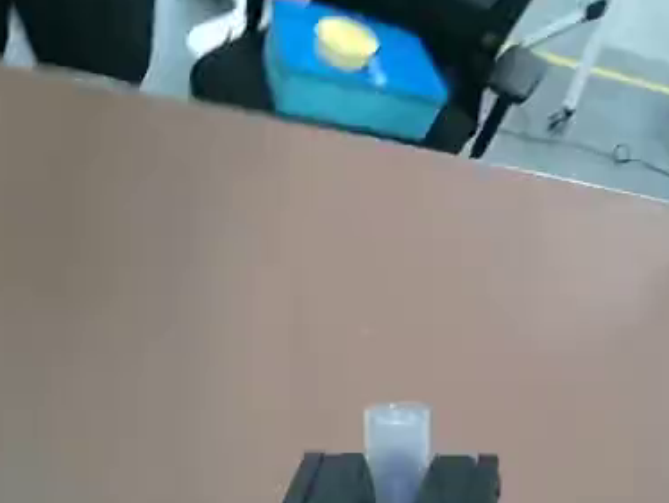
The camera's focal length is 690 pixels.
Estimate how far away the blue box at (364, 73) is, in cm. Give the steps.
True size ≈ 35.3 cm
Edges: (263, 51), (447, 91)
Size in pixels = √((447 - 263)² + (91 - 51)²) = 188 px
Distance from the camera = focal length · true size / size in pixels = 690 · 35.3 / 188 = 129.6 cm
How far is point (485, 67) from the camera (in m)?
1.526
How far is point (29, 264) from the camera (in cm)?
51.3
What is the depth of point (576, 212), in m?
0.848
